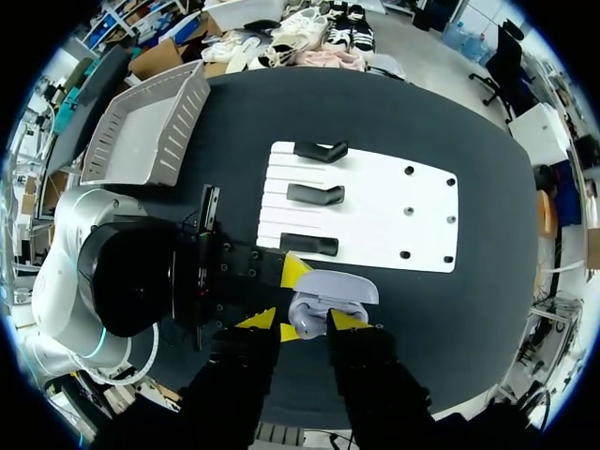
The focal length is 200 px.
> Please identify which of the board at [384, 201] and the case at [333, 286] is nearest the camera.
The case, by the look of it.
> Does the camera see the point at [266, 79] from a shorter distance than the point at [344, 152]? (yes/no)
No
> Depth estimate for the point at [443, 322], please.
It's about 0.25 m away.
> What depth would a depth sensor at the camera report for the point at [373, 299]?
It's 0.10 m away.
> For this image, determine the depth of the point at [337, 209].
It's roughly 0.25 m from the lens.
> For this image, determine the depth of the point at [368, 163].
I'd say 0.25 m.
> Tell me how far into the scene the point at [330, 151] sits, measured from the camera.
The point at [330, 151] sits about 0.24 m away.
